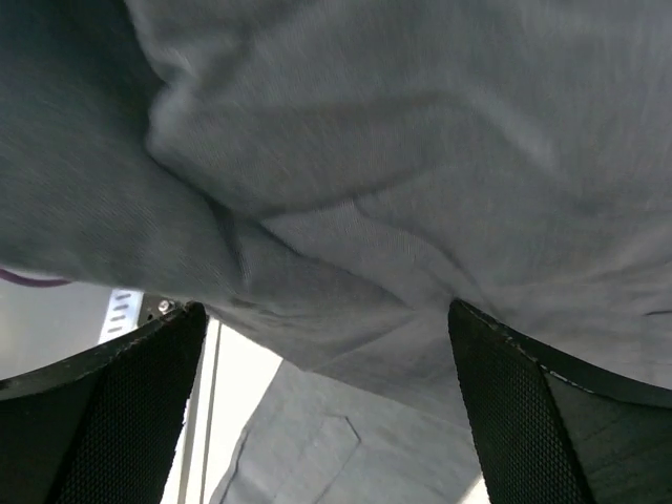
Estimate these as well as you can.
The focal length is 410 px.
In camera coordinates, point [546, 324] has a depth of 0.154 meters.
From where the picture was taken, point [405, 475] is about 0.230 meters away.
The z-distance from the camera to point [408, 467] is 0.232 meters.
